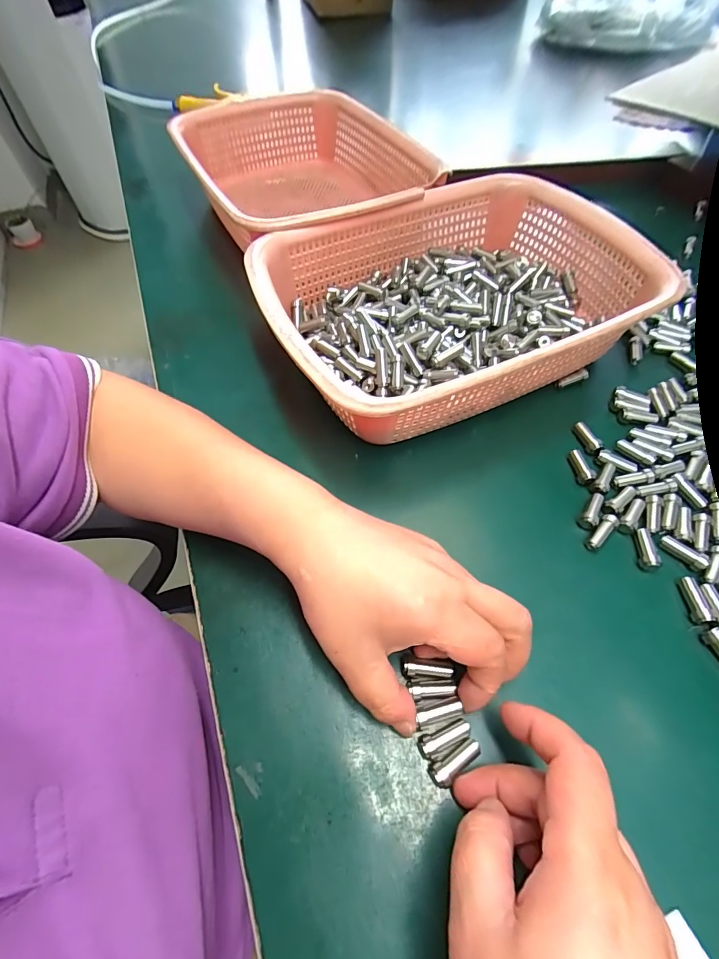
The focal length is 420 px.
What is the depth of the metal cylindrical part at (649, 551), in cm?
26.8
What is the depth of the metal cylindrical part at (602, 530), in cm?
27.6
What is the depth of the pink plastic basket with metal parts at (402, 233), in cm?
34.7
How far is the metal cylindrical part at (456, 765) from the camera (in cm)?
21.2
